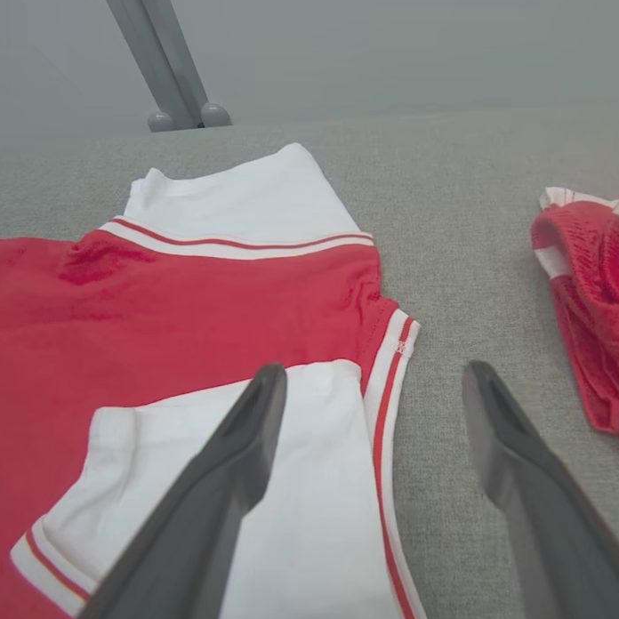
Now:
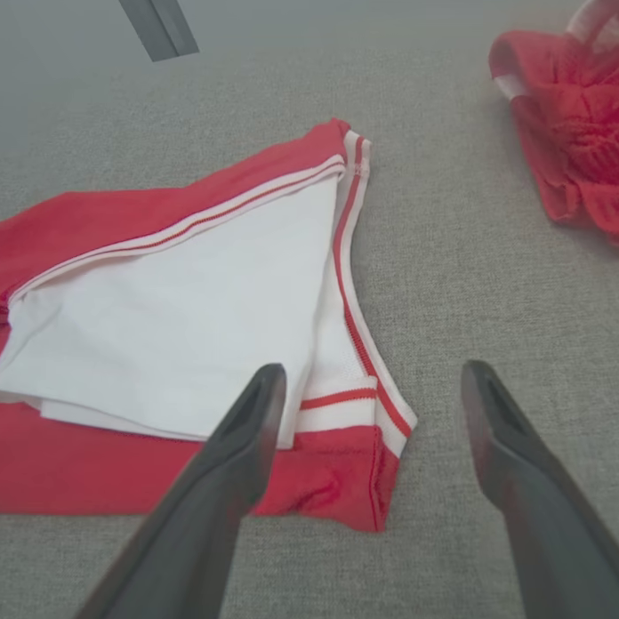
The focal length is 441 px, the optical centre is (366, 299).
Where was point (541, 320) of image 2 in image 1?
hidden
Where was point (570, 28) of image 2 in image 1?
[618, 209]
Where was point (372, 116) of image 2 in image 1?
[401, 261]
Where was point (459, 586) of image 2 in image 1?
out of view
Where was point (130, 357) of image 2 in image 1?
hidden
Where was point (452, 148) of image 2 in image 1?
[489, 316]
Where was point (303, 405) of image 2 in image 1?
out of view
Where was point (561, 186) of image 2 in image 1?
[606, 398]
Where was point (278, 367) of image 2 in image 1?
on the gripper
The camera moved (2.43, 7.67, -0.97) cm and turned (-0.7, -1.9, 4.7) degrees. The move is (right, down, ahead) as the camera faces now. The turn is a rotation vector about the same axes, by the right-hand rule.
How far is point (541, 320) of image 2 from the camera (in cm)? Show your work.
Same point in image 1: hidden, so can't triangulate
Depth ~ 16.4 cm
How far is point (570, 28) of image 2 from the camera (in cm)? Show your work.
Same point in image 1: (618, 209)
Lens distortion: small
Corrected for the turn = (618, 209) rotated by (0.7, 1.9, -4.7) degrees = (630, 180)
Shift in y = 180 - 28 = 152 px
Pixels from centre = 180 - 299 = -119 px
Depth = (focal length * move down - pixels from centre * move ahead) / shift = (441 * 7.67 - (-119) * (-0.97)) / 152 = (3382.47 - 115.43) / 152 = 3267.04 / 152 = 21.5 cm
